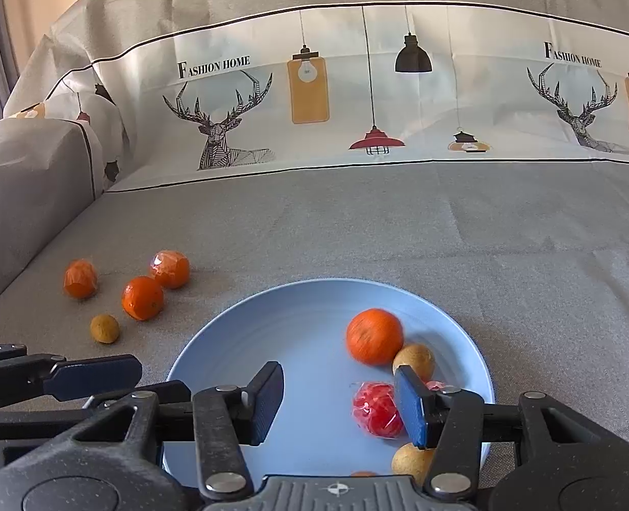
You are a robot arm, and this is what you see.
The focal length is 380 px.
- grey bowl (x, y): not in frame
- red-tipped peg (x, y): red-tipped peg not found
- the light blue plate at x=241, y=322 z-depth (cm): 26.7
